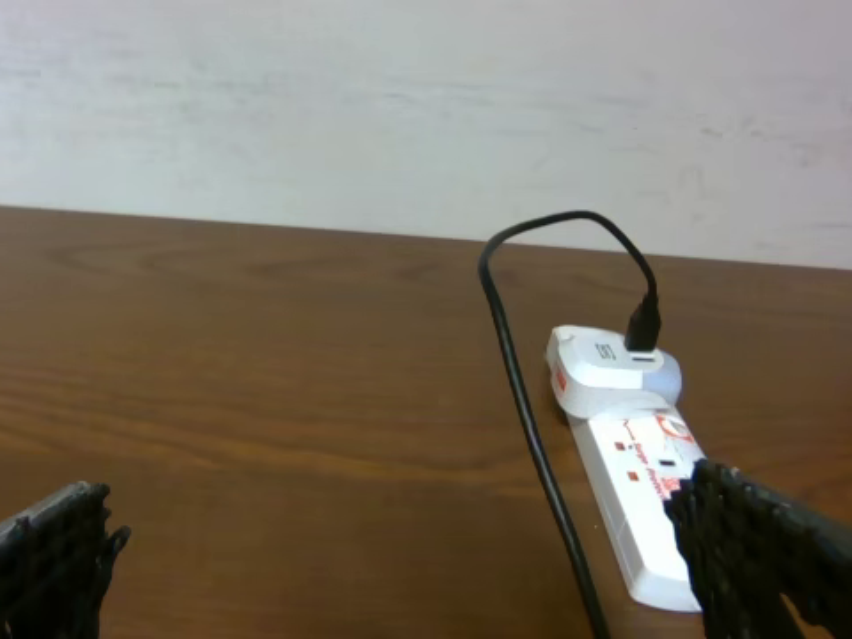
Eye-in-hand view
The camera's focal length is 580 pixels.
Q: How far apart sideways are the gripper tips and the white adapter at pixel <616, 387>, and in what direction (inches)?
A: right: 5.4
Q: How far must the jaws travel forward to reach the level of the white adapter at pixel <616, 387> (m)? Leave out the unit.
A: 0.212
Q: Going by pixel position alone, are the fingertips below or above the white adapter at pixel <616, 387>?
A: below
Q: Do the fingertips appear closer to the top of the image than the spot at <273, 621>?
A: yes
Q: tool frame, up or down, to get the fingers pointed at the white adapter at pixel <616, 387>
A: down
